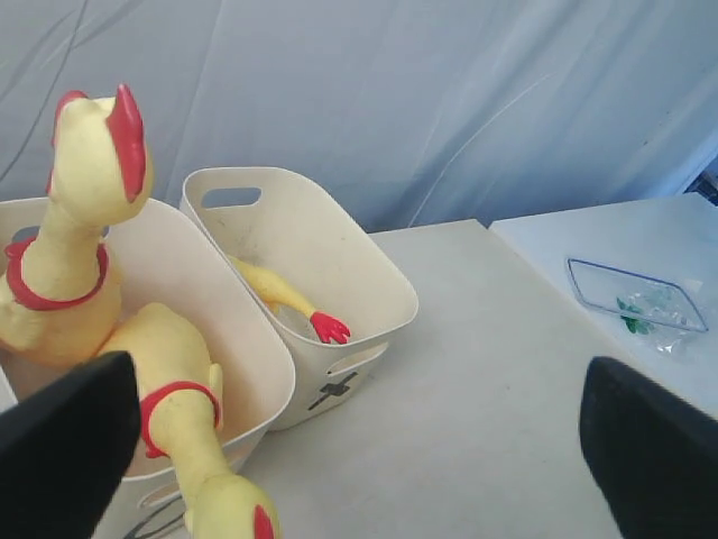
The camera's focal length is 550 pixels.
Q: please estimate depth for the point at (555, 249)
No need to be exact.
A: 1125 millimeters.
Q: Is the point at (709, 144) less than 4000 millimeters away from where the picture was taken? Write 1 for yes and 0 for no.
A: 1
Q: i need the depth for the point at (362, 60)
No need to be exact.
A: 767 millimeters.
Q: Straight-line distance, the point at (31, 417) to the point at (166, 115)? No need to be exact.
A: 616 millimeters.
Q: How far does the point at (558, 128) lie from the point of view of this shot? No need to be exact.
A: 1250 millimeters.
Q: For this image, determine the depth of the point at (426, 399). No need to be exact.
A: 659 millimeters.
